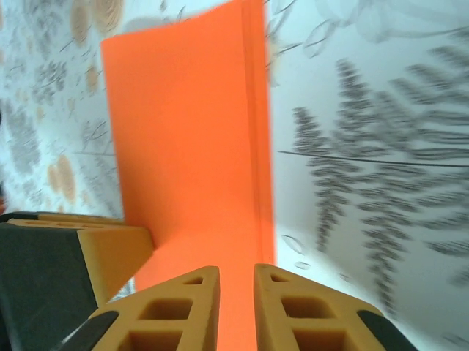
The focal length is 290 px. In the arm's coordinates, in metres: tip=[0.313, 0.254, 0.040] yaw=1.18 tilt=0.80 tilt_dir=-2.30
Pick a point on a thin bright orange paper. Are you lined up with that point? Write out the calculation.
Thin bright orange paper: pixel (186, 82)
Going straight down, the gripper lands at: (282, 252)
Error right in the image ~ -0.049 m
Error up in the image ~ 0.066 m
Image right, in the arm's axes = (cos(yaw), sin(yaw)) = (cos(1.18), sin(1.18)) = (0.381, 0.925)
Image up, in the arm's axes = (-sin(yaw), cos(yaw)) = (-0.925, 0.381)
Move = error right * image right + error up * image up = -0.049 * (0.381, 0.925) + 0.066 * (-0.925, 0.381) = (-0.080, -0.020) m
Goal = tip + move = (0.313, 0.254) + (-0.080, -0.020) = (0.233, 0.234) m
Distance to move = sqrt((-0.080)**2 + (-0.020)**2) = 0.082 m
Lined up (within 0.02 m)? 0.082 >= 0.02, so no
